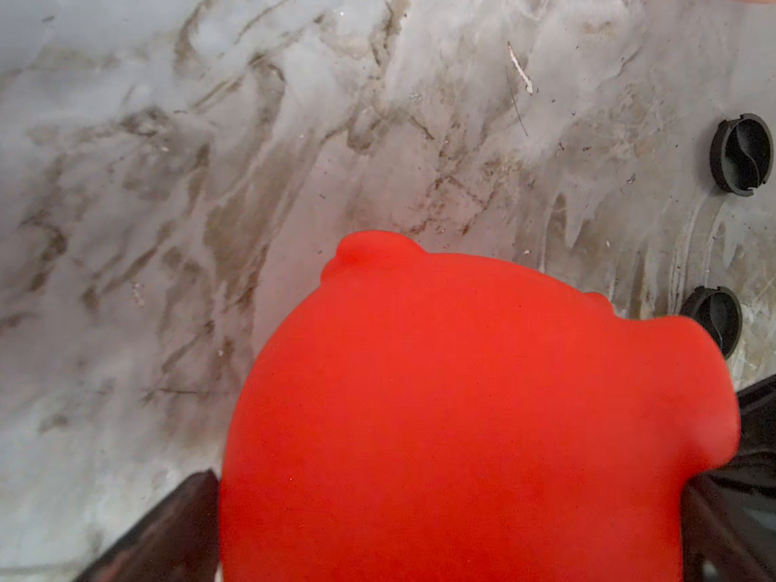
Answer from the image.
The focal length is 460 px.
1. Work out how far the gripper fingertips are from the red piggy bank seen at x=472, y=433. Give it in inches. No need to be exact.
1 inch
